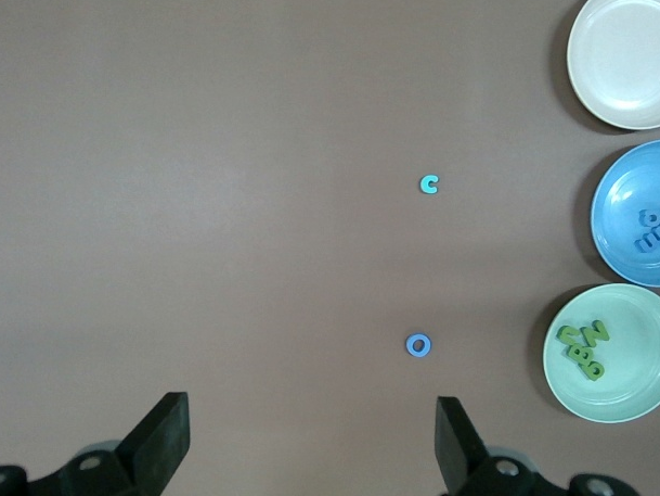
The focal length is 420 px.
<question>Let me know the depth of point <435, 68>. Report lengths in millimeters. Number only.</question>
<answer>565</answer>
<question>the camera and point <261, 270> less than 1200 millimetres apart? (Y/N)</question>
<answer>Y</answer>
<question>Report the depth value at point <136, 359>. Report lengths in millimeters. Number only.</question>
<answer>600</answer>
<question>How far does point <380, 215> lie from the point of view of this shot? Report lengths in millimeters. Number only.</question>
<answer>580</answer>
